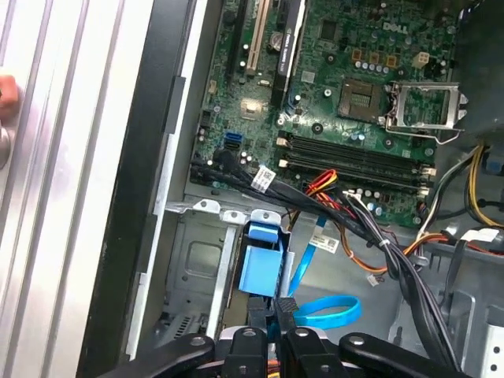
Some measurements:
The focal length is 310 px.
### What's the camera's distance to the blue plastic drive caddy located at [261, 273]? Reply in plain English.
I'd estimate 7.0 inches.

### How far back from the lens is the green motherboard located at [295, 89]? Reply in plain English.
Its depth is about 12.8 inches.

